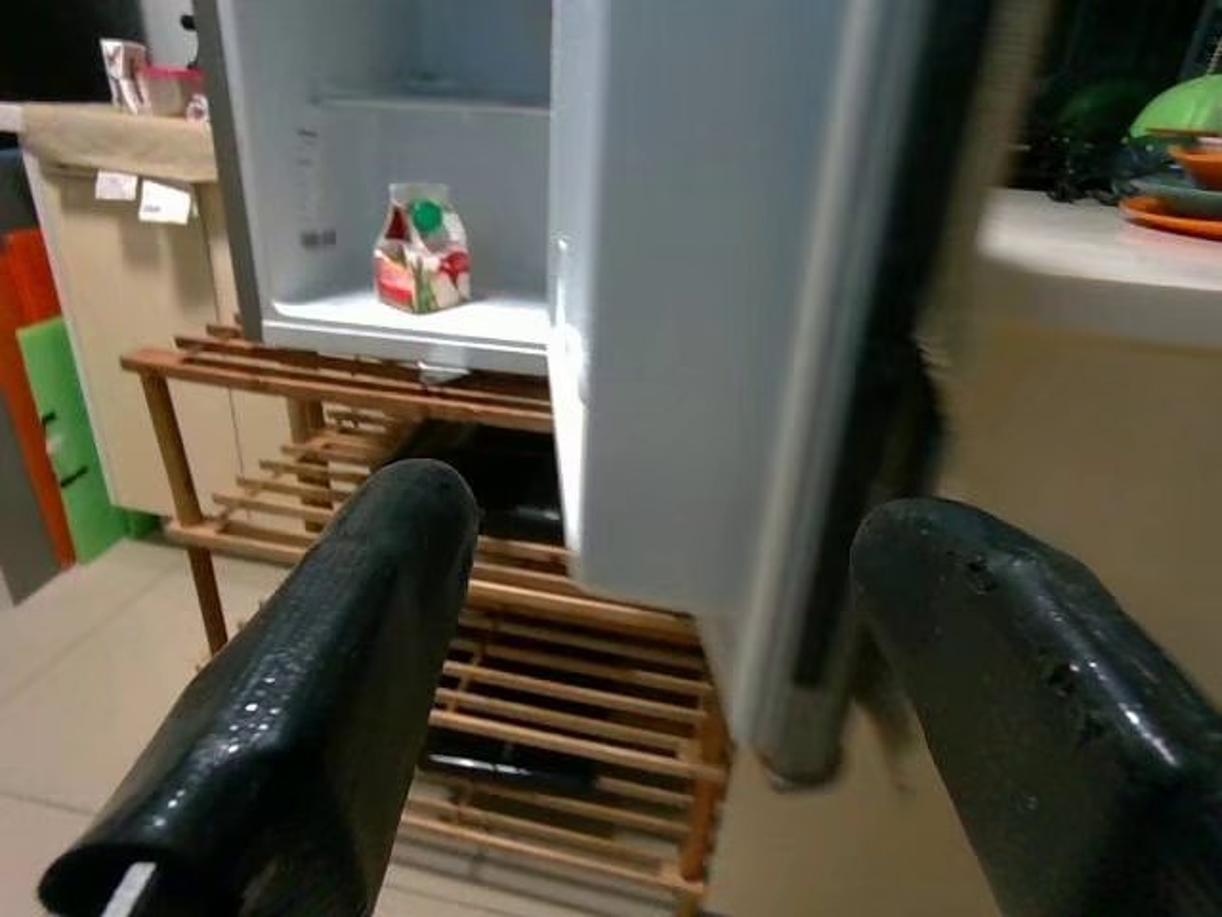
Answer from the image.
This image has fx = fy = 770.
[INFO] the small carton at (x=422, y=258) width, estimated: 3.4 in
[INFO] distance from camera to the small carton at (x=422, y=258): 28.0 in
